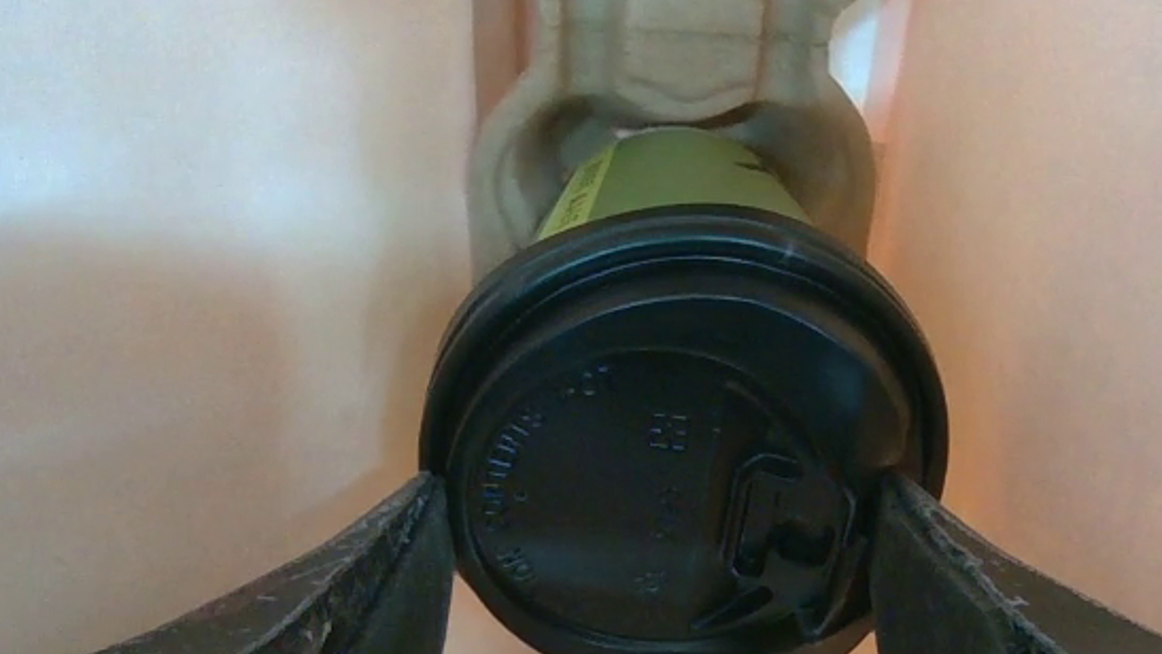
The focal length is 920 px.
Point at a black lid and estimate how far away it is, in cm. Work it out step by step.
Pixel: (687, 387)
Edge pixels: (423, 427), (944, 467)
Size in pixels = sqrt((944 - 423)**2 + (467 - 427)**2) = 523 px
Real size ~ 8.1 cm
Depth = focal length * real size / size in pixels = 920 * 8.1 / 523 = 14.2 cm
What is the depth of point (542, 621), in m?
0.150
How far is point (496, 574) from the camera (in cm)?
14.7
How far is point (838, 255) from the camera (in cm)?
13.5
